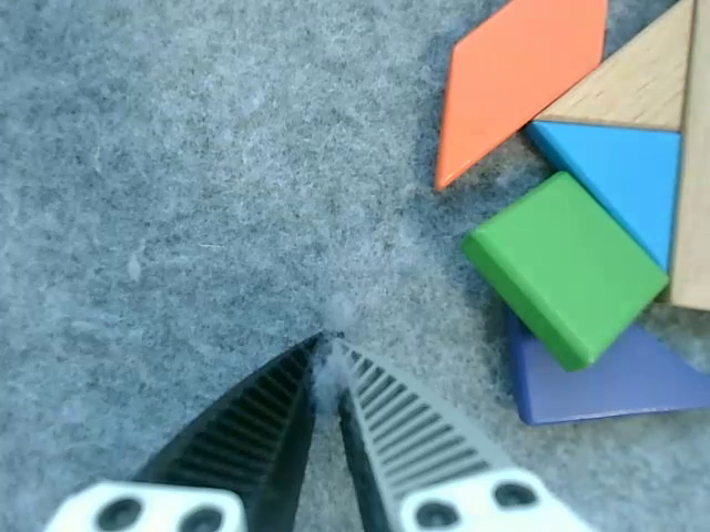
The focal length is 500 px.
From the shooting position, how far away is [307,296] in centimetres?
13.2

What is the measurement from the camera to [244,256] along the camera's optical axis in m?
0.133

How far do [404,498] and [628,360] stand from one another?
0.069 m

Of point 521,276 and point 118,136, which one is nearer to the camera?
point 521,276

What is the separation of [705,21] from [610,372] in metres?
0.088

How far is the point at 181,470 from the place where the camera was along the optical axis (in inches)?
3.28

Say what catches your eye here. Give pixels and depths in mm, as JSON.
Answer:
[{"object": "green square", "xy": [566, 267], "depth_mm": 111}]

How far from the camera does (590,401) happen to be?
115 mm

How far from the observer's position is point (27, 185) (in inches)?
5.47

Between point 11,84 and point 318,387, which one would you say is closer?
point 318,387

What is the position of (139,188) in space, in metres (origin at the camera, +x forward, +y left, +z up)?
(0.136, 0.058, 0.021)

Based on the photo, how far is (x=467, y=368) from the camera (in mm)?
128

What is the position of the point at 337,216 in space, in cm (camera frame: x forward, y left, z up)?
(13.1, 0.4, 1.3)

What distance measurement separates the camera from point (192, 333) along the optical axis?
0.442ft

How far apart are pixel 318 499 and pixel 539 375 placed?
2.52 inches

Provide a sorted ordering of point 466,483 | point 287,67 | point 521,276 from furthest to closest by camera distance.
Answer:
1. point 287,67
2. point 521,276
3. point 466,483

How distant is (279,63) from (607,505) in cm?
14.0

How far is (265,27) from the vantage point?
0.438 ft
